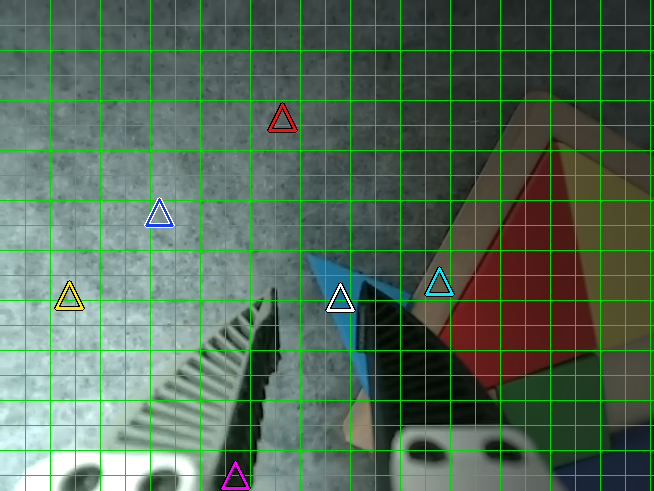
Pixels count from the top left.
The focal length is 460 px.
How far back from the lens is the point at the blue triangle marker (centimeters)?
13.6 centimetres
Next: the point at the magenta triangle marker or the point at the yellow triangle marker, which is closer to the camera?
the point at the magenta triangle marker
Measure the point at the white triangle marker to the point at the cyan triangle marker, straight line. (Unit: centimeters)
3.0 centimetres
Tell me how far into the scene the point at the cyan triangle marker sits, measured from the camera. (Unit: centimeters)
13.6 centimetres
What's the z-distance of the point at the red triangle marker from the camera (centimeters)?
13.4 centimetres
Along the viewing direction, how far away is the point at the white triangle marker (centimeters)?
13.8 centimetres
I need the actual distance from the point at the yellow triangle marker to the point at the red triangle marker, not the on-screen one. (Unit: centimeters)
8.2 centimetres
